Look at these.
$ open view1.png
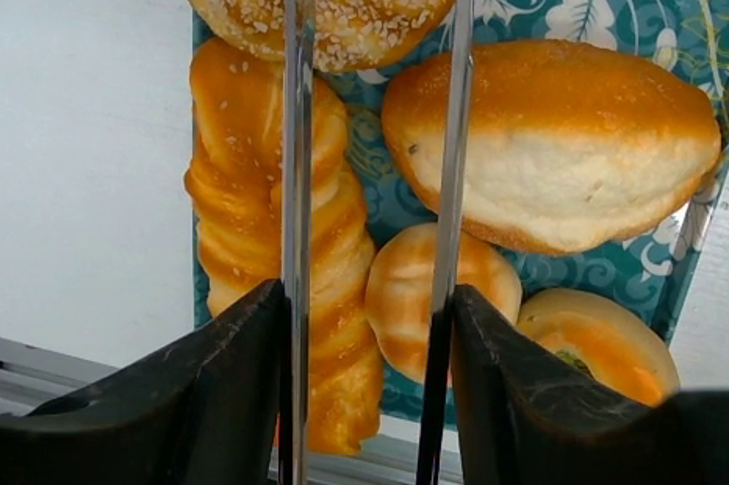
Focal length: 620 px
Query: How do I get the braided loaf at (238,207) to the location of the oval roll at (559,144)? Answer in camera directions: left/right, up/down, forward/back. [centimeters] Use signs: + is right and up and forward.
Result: (14.3, 2.2, -7.0)
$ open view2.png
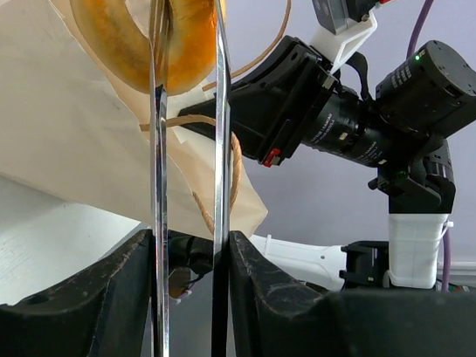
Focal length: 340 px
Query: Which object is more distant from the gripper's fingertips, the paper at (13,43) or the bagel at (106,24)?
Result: paper
